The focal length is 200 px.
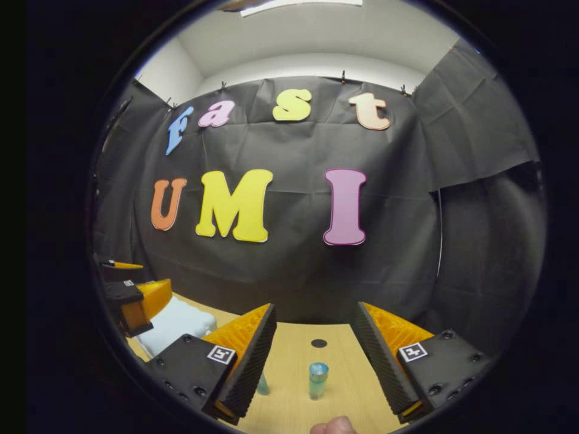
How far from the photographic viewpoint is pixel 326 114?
83.0cm

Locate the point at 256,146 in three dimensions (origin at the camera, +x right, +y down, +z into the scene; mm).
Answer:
(-154, -361, 837)

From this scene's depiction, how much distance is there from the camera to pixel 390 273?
0.702 m

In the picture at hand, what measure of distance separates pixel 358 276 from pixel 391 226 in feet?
0.890

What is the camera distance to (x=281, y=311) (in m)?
0.756

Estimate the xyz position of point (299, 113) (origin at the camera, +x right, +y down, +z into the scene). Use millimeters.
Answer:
(31, -573, 842)

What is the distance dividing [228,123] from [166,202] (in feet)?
1.827

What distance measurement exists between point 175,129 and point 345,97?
100.3 cm

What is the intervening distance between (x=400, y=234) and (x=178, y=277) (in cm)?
106.4

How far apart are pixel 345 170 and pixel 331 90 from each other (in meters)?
0.577

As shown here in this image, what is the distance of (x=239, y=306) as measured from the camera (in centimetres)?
78.5

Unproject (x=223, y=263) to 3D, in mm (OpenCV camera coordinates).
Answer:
(-288, 215, 795)

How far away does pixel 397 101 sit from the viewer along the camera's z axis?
31.59 inches

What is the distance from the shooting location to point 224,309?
79.4 centimetres

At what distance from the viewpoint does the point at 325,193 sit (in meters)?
0.767

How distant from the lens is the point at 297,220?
76.9cm

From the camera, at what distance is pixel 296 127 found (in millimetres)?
828

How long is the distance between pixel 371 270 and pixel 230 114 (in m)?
1.086
